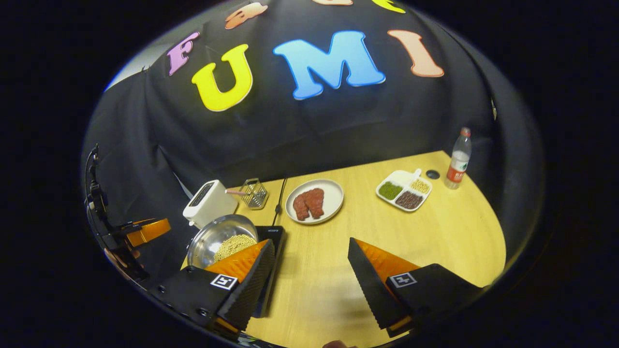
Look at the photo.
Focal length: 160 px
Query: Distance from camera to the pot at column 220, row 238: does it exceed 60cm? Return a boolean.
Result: False
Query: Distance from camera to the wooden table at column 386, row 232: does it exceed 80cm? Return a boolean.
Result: False
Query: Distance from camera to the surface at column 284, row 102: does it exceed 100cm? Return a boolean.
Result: False
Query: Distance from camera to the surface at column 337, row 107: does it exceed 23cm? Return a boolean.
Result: True
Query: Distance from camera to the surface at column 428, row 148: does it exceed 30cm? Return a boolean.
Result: True
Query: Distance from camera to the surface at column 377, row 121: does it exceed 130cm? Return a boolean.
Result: False
